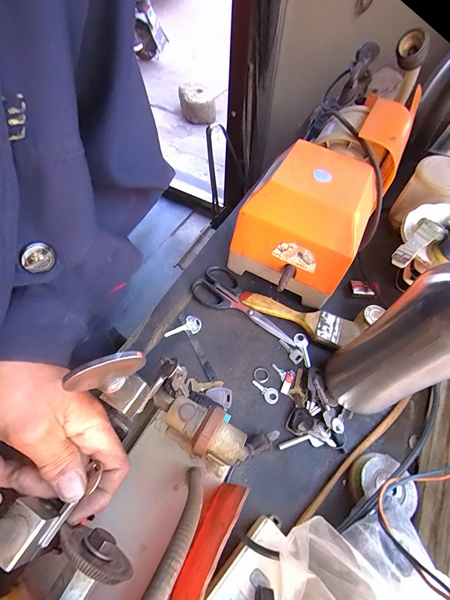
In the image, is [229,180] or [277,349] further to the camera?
[229,180]

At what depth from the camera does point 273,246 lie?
0.371m

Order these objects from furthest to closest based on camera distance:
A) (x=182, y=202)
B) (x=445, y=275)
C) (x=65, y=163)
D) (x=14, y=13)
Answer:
(x=182, y=202)
(x=445, y=275)
(x=65, y=163)
(x=14, y=13)

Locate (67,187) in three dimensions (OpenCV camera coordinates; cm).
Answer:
(-9.0, -6.4, 16.0)

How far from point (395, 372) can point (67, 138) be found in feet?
1.013

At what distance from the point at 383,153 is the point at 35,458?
0.493m

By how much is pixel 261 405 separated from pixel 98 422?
20.6 centimetres

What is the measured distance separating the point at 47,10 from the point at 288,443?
15.41 inches

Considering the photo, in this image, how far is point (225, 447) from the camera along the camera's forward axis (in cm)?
21.7

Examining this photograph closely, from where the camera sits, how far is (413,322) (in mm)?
242

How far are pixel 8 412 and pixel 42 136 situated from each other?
0.536 ft

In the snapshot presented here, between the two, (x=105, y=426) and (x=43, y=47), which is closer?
(x=43, y=47)

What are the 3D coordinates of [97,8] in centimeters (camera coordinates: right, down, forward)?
(-6.9, -15.8, 15.3)

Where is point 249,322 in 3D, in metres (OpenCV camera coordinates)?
(0.036, 0.032, 0.412)

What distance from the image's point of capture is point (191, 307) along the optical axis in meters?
0.415

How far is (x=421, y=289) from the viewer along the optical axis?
234 mm

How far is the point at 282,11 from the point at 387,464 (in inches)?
44.31

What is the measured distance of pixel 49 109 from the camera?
0.451ft

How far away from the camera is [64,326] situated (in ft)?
0.735

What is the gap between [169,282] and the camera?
1.355m

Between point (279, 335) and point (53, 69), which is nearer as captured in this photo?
point (53, 69)

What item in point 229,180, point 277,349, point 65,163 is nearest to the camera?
point 65,163

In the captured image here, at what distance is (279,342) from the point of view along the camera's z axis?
0.400m
